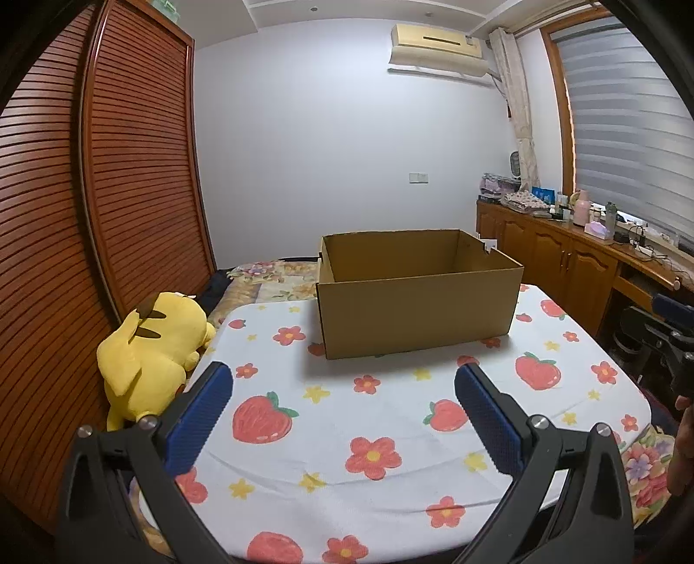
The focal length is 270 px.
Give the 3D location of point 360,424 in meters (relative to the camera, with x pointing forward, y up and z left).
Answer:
(0.270, -0.153, -0.018)

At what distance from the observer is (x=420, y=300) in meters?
0.34

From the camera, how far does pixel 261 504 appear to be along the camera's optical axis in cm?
17.9

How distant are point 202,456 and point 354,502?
0.565 ft

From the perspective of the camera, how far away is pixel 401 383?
0.33 metres

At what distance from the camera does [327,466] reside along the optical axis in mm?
223

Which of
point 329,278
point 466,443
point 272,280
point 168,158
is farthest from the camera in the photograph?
point 272,280

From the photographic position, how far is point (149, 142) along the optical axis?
2.207ft

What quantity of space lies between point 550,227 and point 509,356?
150.3cm

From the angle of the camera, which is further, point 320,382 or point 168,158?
point 168,158

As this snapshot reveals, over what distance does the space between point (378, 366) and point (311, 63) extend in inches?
91.64

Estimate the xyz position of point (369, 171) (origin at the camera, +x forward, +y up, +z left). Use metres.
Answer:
(2.044, 0.960, -0.201)

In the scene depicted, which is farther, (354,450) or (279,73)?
(279,73)

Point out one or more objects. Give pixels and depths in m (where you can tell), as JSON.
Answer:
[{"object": "open brown cardboard box", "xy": [417, 304], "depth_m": 0.341}, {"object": "wooden slatted wardrobe", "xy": [87, 239]}, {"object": "yellow plush toy", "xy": [152, 356], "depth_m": 0.520}, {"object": "wooden sideboard", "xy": [564, 260], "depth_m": 1.202}]

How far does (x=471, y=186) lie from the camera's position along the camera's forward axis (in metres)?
2.13

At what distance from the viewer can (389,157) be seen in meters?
2.00

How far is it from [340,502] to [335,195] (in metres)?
2.15

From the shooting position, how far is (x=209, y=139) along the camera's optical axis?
1792mm
